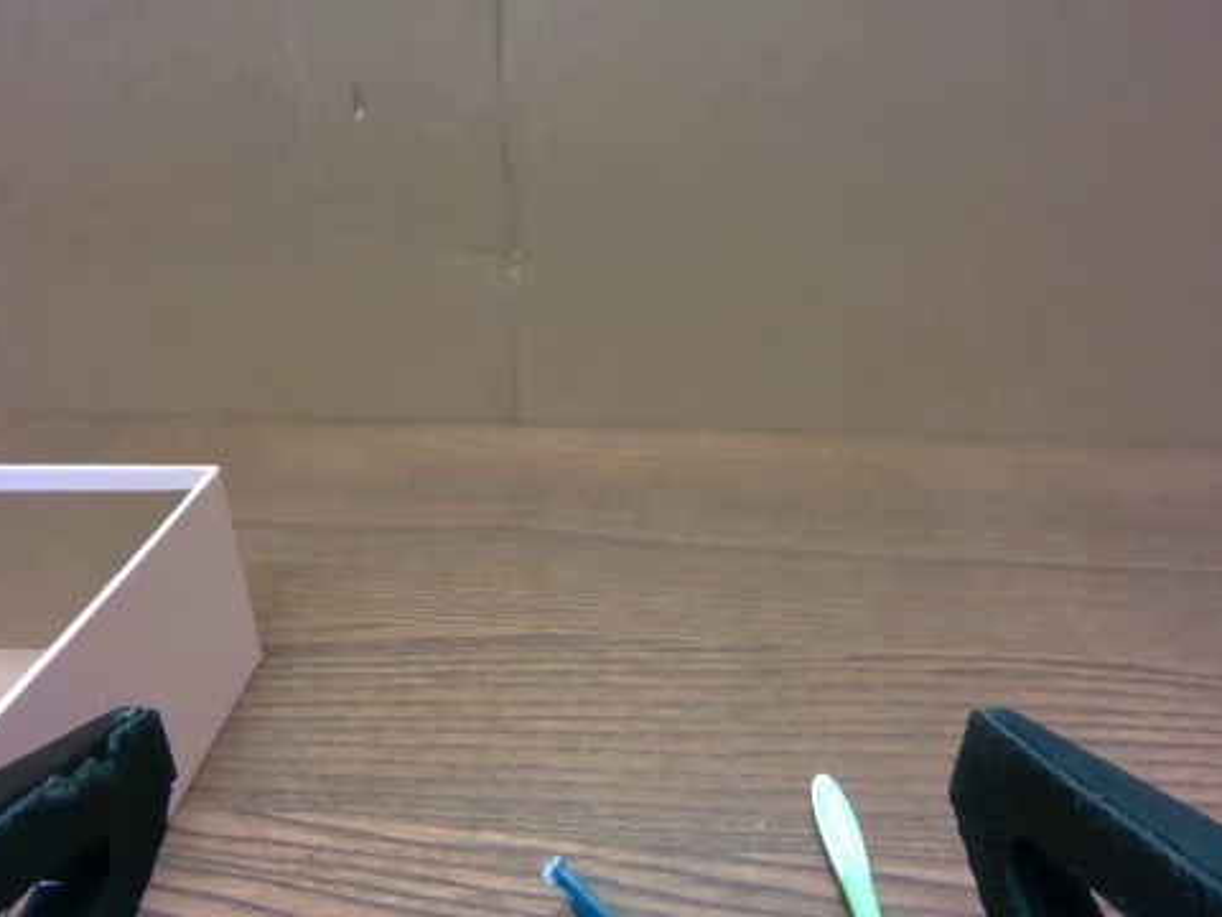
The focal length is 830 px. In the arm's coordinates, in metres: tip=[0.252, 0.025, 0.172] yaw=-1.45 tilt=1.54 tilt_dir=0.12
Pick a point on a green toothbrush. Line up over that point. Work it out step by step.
Green toothbrush: pixel (831, 806)
Spot straight below the gripper: below the picture
Error right in the picture ≈ 0.100 m
Error up in the picture ≈ 0.147 m
Picture right, in the arm's axes = (cos(yaw), sin(yaw)) = (cos(-1.45), sin(-1.45)) = (0.121, -0.993)
Picture up, in the arm's axes = (-sin(yaw), cos(yaw)) = (0.993, 0.121)
Move = error right · picture right + error up · picture up = 0.100 · (0.121, -0.993) + 0.147 · (0.993, 0.121) = (0.158, -0.082) m
Target = tip + move = (0.252, 0.025) + (0.158, -0.082) = (0.410, -0.057) m
Distance to move = √(0.158² + (-0.082)²) = 0.178 m
Lined up already (within 0.02 m)? 0.178 ≥ 0.02, so no
